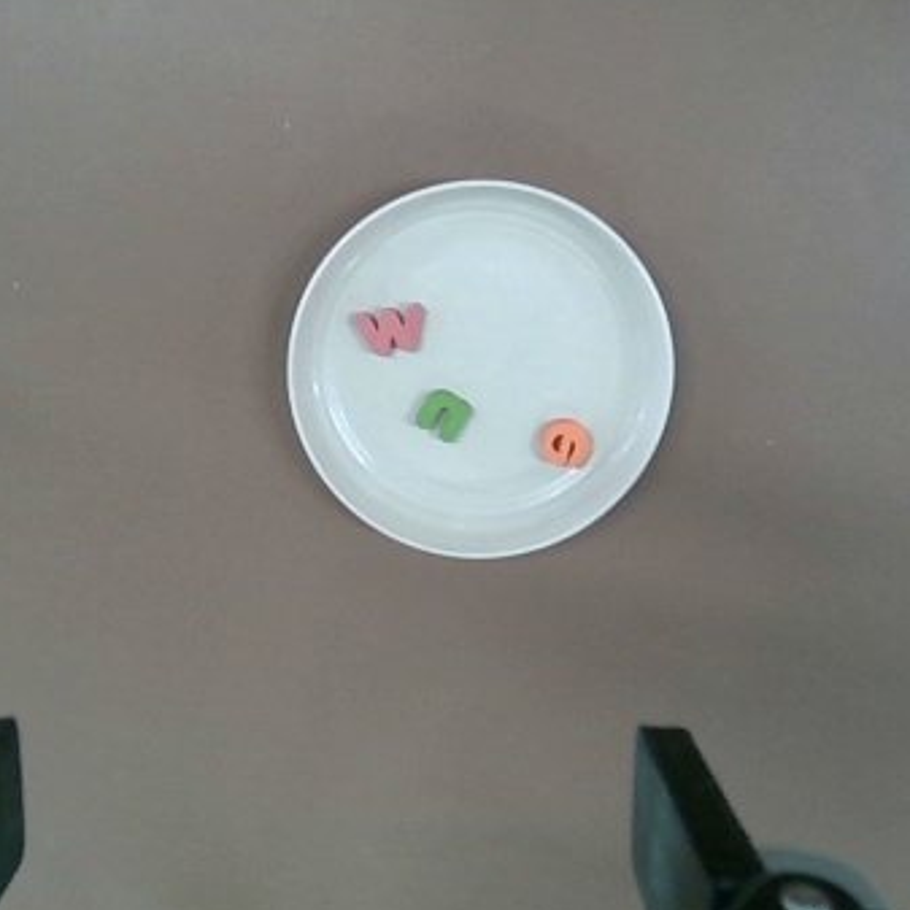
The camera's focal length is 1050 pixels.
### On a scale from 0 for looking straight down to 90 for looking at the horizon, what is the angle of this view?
16 degrees.

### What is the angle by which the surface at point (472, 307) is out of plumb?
88 degrees.

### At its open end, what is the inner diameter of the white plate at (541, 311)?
19 centimetres.

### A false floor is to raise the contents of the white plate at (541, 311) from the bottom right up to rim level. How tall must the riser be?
2 centimetres.

